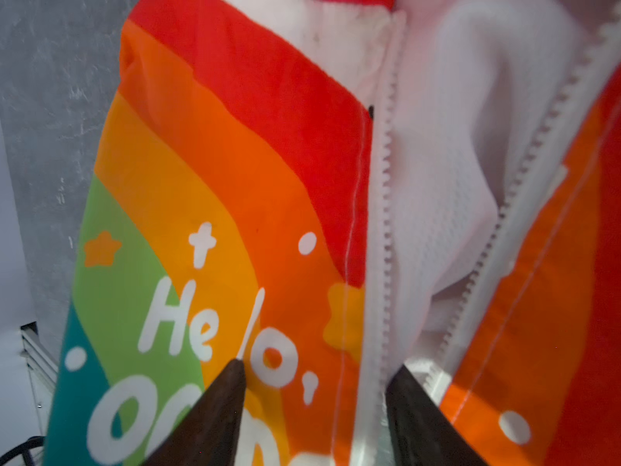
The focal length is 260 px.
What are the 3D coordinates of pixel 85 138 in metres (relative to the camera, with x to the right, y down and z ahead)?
(-0.217, -0.086, 0.252)

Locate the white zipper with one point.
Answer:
[383,202]

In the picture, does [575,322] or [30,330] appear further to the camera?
[30,330]

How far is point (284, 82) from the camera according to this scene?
91mm

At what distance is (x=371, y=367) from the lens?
3.13 inches

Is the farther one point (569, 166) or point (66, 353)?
point (66, 353)

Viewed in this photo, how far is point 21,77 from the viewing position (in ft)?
0.959

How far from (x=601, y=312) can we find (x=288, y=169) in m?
0.098

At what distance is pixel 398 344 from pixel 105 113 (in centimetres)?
28.3

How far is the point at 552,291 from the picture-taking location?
0.237 ft

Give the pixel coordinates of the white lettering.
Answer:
(177, 326)

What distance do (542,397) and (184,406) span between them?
0.122 meters

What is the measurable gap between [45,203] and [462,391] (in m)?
0.456

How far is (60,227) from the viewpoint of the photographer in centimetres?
32.0

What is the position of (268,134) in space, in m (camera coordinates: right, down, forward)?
(-0.016, -0.035, 0.100)

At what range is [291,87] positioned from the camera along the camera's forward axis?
9.0 cm

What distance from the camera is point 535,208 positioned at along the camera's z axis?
0.231ft

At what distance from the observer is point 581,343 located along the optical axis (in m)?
0.071
